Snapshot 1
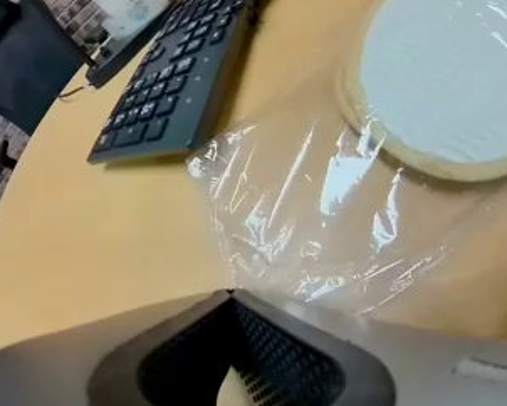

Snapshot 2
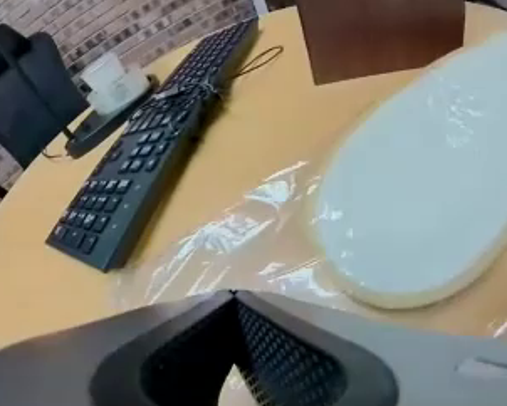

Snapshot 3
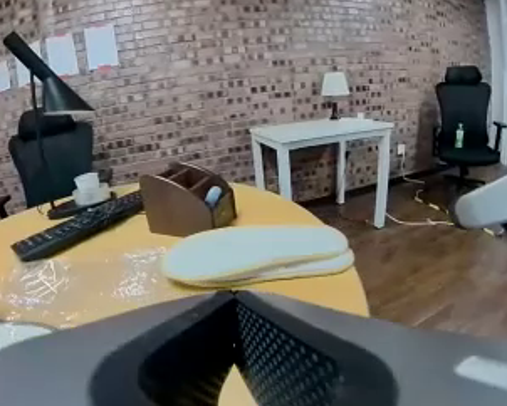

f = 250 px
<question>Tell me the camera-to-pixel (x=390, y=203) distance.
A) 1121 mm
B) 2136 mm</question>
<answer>B) 2136 mm</answer>
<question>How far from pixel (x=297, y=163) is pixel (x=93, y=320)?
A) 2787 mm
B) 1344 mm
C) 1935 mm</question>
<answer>C) 1935 mm</answer>
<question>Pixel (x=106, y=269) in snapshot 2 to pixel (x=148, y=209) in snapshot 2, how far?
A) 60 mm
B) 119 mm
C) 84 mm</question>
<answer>A) 60 mm</answer>
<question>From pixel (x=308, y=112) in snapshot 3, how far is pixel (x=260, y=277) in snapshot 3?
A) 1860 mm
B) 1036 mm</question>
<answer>A) 1860 mm</answer>
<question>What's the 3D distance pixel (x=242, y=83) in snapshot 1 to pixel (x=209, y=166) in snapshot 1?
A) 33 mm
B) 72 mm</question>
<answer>B) 72 mm</answer>
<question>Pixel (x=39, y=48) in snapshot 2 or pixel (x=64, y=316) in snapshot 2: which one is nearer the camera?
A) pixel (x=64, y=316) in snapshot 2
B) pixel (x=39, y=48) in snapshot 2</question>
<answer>A) pixel (x=64, y=316) in snapshot 2</answer>
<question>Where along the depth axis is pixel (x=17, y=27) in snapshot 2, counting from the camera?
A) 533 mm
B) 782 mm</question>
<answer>B) 782 mm</answer>
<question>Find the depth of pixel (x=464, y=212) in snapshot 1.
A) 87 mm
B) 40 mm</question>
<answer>A) 87 mm</answer>
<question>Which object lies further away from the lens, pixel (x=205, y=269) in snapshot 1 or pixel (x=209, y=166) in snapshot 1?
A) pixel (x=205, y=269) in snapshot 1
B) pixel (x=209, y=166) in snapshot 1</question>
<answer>B) pixel (x=209, y=166) in snapshot 1</answer>
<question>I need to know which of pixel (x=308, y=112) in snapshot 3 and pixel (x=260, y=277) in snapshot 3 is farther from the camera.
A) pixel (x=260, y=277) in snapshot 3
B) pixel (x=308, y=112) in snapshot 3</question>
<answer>B) pixel (x=308, y=112) in snapshot 3</answer>
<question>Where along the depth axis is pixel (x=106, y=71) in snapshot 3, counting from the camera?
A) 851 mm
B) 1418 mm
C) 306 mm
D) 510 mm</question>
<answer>B) 1418 mm</answer>
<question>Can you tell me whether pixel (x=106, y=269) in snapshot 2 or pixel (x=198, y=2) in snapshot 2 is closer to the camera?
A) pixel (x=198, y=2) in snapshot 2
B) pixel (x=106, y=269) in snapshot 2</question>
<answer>B) pixel (x=106, y=269) in snapshot 2</answer>
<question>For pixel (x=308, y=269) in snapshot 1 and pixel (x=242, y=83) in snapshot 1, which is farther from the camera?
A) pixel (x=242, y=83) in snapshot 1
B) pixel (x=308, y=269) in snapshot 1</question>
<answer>A) pixel (x=242, y=83) in snapshot 1</answer>
